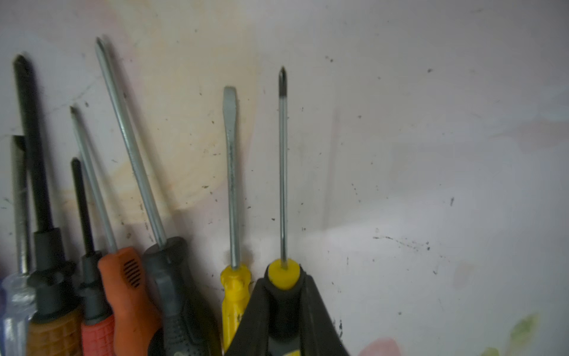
Prompt: In this picture, how far from the camera is the screwdriver seen at (282, 172), in mm?
Response: Approximately 114 millimeters.

Prompt: From where this photo was taken, how far away is the point at (517, 170), in mm?
Response: Approximately 122 millimeters.

Prompt: the point at (132, 317) further than 200 millimeters from cam
Response: Nope.

Prompt: i need the depth for the point at (100, 185)
Give it in mm.
Response: Approximately 109 millimeters.

Prompt: Compute the depth of the point at (314, 135) in camera coordinates. Give it in mm.
Response: Approximately 111 millimeters.

Prompt: Estimate the distance between the camera and the point at (162, 90). Give it in mm.
Response: Approximately 103 millimeters.

